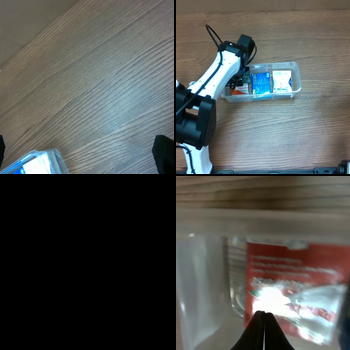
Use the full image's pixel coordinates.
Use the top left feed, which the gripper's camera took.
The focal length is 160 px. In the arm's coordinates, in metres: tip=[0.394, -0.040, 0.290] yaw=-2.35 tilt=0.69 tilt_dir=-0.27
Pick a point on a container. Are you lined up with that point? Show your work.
Container: at (39, 161)
Where the gripper would land if it went straight down: (124, 120)
Offset right in the image ≈ -0.206 m
Offset up in the image ≈ -0.105 m
Image right, in the arm's axes = (cos(yaw), sin(yaw)) = (cos(-2.35), sin(-2.35)) = (-0.703, -0.711)
Image up, in the arm's axes = (-sin(yaw), cos(yaw)) = (0.711, -0.703)
Move = offset right · image right + offset up · image up = -0.206 · (-0.703, -0.711) + (-0.105) · (0.711, -0.703) = (0.070, 0.220) m
Goal = tip + move = (0.394, -0.040) + (0.070, 0.220) = (0.464, 0.180) m
Distance to move = √(0.070² + 0.220²) = 0.231 m
Lined up (within 0.02 m)? 0.231 ≥ 0.02, so no
